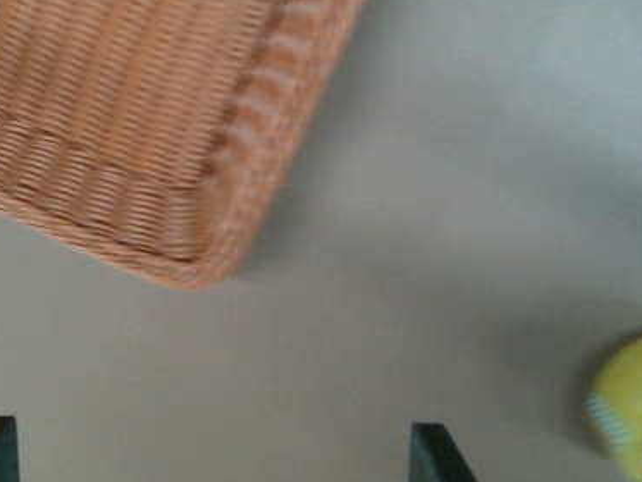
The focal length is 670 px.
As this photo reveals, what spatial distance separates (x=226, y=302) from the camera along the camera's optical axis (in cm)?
45.7

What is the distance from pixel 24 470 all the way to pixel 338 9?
420mm

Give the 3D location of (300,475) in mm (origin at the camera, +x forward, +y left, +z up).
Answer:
(512, 17, -176)

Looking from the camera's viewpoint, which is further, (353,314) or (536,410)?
(536,410)

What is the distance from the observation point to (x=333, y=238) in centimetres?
44.1

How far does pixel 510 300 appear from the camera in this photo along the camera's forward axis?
0.462m

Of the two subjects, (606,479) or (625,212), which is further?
(606,479)

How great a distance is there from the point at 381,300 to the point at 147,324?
16.3 cm

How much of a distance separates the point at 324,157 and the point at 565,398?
24.5 cm

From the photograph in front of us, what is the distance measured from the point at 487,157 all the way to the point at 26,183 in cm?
28.2

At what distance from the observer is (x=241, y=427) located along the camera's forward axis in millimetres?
495

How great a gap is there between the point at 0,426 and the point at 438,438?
9.3cm

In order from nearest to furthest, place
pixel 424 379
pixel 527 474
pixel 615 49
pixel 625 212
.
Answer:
1. pixel 615 49
2. pixel 625 212
3. pixel 424 379
4. pixel 527 474

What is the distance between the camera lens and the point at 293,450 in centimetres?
50.3

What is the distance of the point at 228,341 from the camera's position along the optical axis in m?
0.469

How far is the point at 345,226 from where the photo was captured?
438mm

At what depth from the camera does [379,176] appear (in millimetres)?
426

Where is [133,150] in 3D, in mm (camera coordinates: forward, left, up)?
(411, 119, 57)

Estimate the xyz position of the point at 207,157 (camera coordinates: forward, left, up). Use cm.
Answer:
(41.3, 7.2, 5.3)

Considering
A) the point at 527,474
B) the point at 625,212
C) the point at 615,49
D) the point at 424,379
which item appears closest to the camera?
the point at 615,49

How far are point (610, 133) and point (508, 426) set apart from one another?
217mm

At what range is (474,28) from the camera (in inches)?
15.54

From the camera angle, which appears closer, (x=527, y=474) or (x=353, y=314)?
(x=353, y=314)
